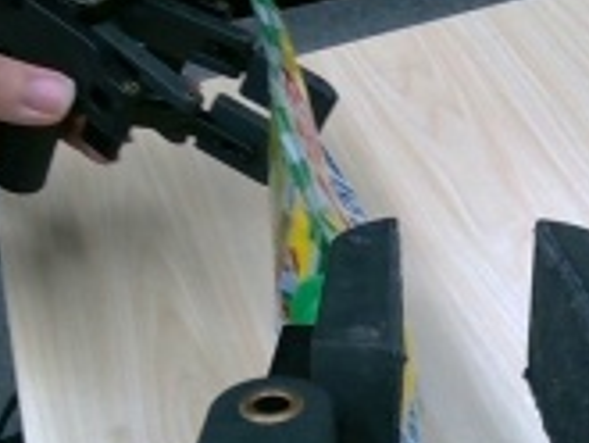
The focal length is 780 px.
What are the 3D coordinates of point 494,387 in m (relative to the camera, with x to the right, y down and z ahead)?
(0.088, 0.073, 0.333)

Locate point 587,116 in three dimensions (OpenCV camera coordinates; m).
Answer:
(0.170, -0.061, 0.434)

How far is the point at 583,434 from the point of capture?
0.257 ft

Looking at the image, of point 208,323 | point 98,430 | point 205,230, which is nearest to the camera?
point 98,430

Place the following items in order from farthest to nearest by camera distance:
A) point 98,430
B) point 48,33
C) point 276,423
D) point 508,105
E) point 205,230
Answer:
point 508,105 → point 205,230 → point 98,430 → point 48,33 → point 276,423

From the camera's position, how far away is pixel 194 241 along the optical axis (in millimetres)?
404

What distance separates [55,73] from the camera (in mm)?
286

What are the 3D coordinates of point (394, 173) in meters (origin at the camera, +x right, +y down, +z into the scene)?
(0.055, -0.026, 0.420)

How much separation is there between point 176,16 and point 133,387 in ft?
0.530

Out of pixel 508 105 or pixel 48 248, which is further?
pixel 508 105

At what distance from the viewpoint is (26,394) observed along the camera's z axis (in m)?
0.358

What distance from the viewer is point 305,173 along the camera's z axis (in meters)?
0.172

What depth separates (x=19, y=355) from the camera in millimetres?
372

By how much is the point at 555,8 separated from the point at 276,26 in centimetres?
35.7

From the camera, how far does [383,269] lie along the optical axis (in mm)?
93

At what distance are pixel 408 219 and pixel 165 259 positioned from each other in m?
0.124

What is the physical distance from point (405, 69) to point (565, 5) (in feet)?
0.417

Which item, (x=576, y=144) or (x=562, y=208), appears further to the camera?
(x=576, y=144)

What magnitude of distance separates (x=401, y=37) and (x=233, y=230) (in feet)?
0.592

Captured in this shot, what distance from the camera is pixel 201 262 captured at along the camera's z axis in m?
0.394

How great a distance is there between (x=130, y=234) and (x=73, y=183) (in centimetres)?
5.1

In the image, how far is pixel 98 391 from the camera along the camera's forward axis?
0.355 metres

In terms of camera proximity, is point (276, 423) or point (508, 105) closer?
point (276, 423)
